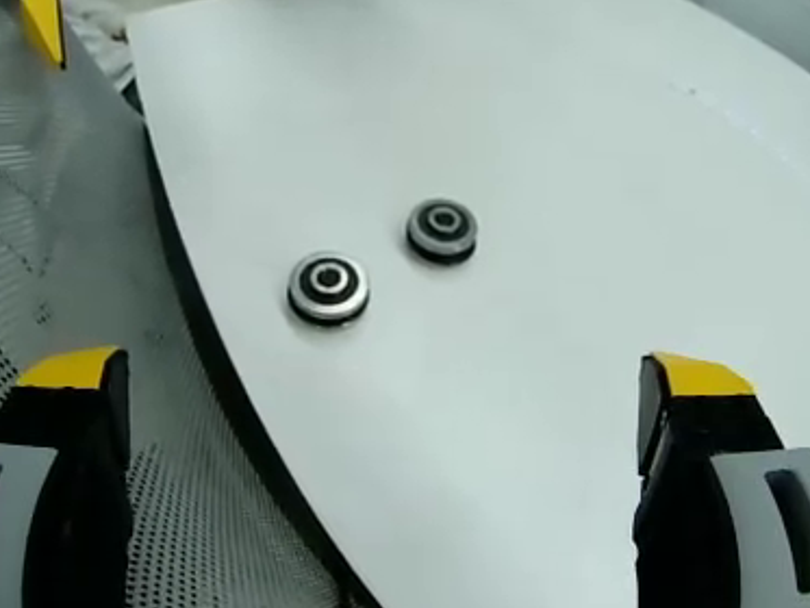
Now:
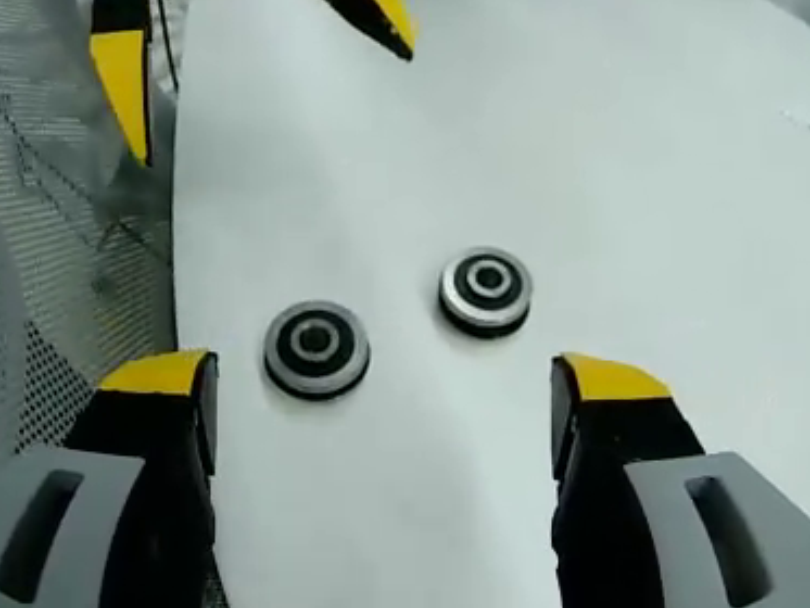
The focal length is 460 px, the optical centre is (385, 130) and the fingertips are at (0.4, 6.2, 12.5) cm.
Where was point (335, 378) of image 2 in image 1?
[347, 305]
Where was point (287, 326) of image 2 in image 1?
[306, 271]
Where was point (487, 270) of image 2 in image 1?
[442, 214]
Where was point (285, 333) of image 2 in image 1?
[305, 275]
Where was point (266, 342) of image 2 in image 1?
[288, 284]
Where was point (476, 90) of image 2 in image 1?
[400, 80]
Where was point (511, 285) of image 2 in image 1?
[461, 223]
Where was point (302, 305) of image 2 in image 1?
[314, 254]
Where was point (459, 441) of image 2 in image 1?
[447, 341]
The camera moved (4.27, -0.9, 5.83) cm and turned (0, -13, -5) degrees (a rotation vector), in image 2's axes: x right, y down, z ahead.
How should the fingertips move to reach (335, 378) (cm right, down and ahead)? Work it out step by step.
In image 1: (347, 305)
Lens distortion: significant, but it mostly cancels in the depth
With the camera's turn undone = (347, 305) rotated by (0, 13, 5) degrees = (437, 306)
Shift in x = 437 − 335 = 102 px
Pixels from centre = 437 − 385 = 52 px
Depth = (focal length × move right − pixels from centre × move ahead) / shift = (460 × 4.27 − 52 × 5.83) / 102 = (1964.2 − 303.16) / 102 = 1661.04 / 102 = 16.3 cm
Right of the camera ≈ -2.0 cm
Down from the camera ≈ 9.8 cm
Offset = (right, down, depth) − fingertips = (-2.0, 9.8, 16.3) − (0.4, 6.2, 12.5) = (-2.4, 3.6, 3.8) cm
Would closing now pinch that exact spot? no
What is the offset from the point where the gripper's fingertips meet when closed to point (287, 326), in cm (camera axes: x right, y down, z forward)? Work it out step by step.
In image 1: (306, 271)
Lens distortion: significant, but it mostly cancels in the depth
With the camera's turn undone = (306, 271) rotated by (0, 13, 5) degrees = (399, 266)
Shift in x = 399 − 287 = 112 px
Pixels from centre = 399 − 385 = 14 px
Depth = (focal length × move right − pixels from centre × move ahead) / shift = (460 × 4.27 − 14 × 5.83) / 112 = (1964.2 − 81.62) / 112 = 1882.58 / 112 = 16.8 cm
Right of the camera ≈ -3.9 cm
Down from the camera ≈ 7.8 cm
Offset = (right, down, depth) − fingertips = (-3.9, 7.8, 16.8) − (0.4, 6.2, 12.5) = (-4.3, 1.6, 4.3) cm
Would closing now pinch that exact spot? no
